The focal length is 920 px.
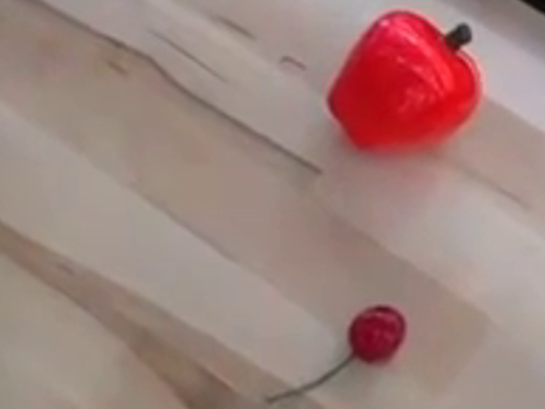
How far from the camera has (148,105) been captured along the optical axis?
0.424 metres

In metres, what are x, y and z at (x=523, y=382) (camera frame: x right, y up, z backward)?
(0.104, -0.073, -0.374)

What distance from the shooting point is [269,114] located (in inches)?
16.64

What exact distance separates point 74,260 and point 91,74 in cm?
9.1

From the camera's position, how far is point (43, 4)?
44.5 centimetres

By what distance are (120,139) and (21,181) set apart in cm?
4.7

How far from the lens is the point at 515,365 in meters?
0.377

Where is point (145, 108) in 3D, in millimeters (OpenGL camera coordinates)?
(-58, 42, -423)

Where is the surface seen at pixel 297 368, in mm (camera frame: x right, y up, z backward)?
(10, -68, -375)

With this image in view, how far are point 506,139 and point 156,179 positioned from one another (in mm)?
157

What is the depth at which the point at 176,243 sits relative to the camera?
39.7cm

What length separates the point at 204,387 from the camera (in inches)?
14.64

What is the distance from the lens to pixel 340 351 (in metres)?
0.378

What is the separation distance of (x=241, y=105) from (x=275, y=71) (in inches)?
0.92

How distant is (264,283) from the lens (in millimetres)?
390

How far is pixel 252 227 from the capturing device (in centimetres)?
40.1
